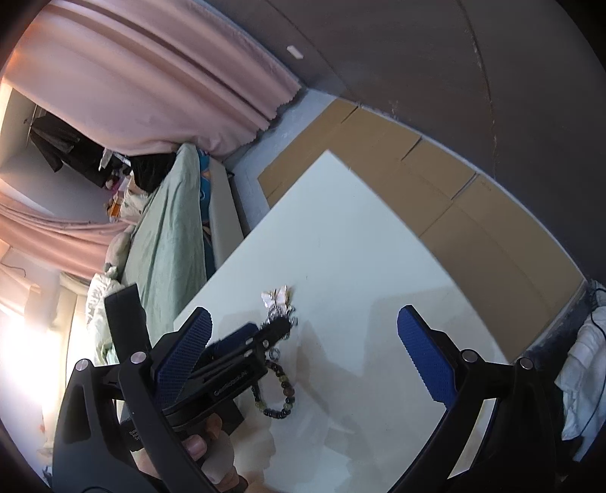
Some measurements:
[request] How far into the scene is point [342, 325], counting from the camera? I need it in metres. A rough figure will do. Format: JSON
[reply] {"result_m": 0.19}
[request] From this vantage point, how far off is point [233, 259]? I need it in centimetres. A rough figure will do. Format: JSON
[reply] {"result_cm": 34}
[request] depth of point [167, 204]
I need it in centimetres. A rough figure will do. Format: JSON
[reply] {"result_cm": 89}
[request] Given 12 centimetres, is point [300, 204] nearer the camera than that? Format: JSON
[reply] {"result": false}
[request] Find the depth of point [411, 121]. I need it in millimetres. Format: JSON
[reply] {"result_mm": 694}
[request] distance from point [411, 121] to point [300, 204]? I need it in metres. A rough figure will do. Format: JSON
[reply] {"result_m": 0.69}
